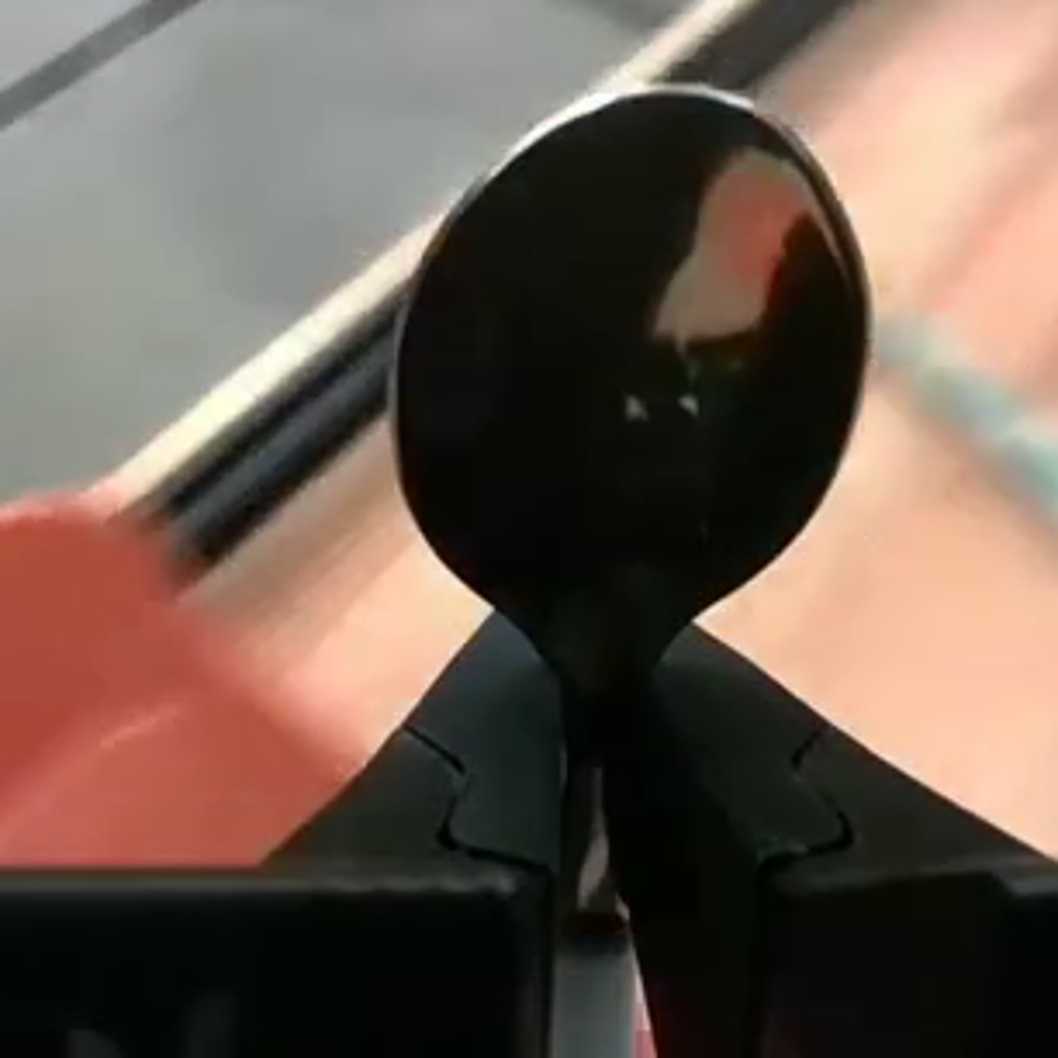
> Is the spoon small enough across to fit a 1.9 cm opening?
No
> What's the distance from my viewpoint to the spoon? Roughly is fine.
8 cm
